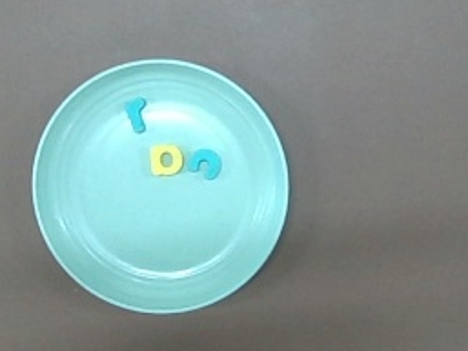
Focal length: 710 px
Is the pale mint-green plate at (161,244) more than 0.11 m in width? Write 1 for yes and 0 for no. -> 1
